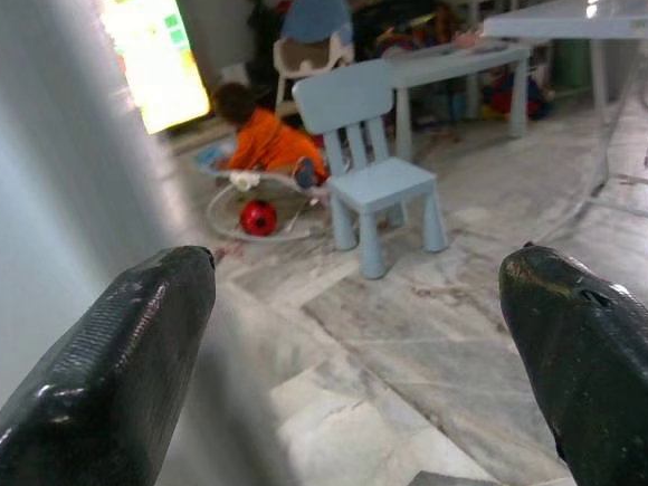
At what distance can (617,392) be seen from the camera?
6.5cm

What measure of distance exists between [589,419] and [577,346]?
0.011 m

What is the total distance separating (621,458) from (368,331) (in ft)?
4.143

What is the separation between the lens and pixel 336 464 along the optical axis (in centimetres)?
98.4

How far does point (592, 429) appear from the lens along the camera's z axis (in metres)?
0.070

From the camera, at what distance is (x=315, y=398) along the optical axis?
113.9 cm

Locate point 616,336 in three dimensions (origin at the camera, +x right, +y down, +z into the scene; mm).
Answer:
(43, 14, 66)

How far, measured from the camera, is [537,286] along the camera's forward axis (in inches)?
3.41

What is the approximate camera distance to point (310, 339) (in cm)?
132.0

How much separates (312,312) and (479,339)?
0.497m

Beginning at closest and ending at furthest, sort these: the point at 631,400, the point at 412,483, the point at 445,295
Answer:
the point at 631,400 < the point at 412,483 < the point at 445,295

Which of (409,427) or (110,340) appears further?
(409,427)

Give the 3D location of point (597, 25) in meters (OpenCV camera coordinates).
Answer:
(0.595, -0.475, 0.987)

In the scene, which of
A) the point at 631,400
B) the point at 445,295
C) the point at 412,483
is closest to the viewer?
the point at 631,400

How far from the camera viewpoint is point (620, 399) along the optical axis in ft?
0.212

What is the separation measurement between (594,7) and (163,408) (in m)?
1.374

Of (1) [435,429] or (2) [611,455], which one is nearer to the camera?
(2) [611,455]

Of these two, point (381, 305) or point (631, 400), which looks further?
point (381, 305)

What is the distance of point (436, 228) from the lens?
1.548 meters

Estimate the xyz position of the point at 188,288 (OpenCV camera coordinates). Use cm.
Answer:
(-2.5, 0.9, 8.5)

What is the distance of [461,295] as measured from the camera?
53.87 inches

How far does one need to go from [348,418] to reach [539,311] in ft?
3.495

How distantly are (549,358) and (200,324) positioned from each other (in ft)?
0.219
